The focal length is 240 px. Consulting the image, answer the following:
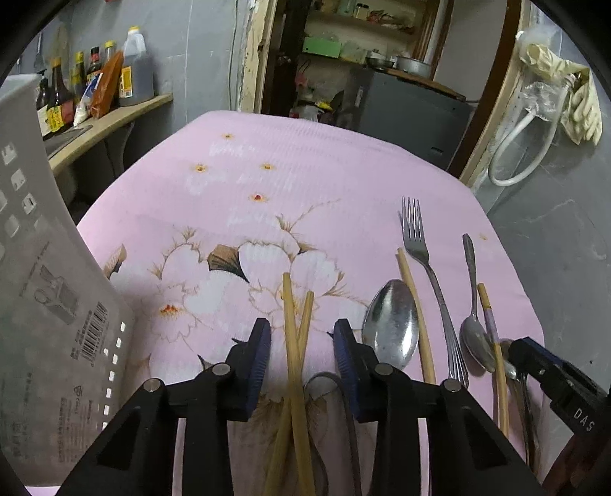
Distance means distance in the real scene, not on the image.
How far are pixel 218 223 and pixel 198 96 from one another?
0.568 m

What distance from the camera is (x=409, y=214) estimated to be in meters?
0.204

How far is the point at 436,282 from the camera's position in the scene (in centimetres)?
16.7

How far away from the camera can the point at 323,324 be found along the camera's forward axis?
0.132m

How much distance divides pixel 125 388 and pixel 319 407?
0.105m

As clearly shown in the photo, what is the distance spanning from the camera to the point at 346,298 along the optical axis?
0.478 ft

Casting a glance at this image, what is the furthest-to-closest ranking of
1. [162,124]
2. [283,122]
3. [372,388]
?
[162,124] > [283,122] > [372,388]

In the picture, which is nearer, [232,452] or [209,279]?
[232,452]

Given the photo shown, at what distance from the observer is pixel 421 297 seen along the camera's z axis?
156mm

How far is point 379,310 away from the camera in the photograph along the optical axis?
12.8 centimetres

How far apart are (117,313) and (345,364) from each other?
0.376 ft

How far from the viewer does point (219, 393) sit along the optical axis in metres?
0.067

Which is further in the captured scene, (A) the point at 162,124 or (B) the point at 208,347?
(A) the point at 162,124

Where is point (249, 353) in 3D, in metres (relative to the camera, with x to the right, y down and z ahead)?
(-0.022, 0.036, 0.091)

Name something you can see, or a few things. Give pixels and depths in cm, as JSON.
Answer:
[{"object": "long chopstick", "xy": [425, 344], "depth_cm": 13.1}]

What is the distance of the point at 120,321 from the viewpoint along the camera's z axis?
0.308 feet

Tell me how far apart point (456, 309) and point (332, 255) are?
0.110m

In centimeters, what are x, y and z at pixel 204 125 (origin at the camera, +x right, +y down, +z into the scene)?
(-12.4, -17.9, 24.2)
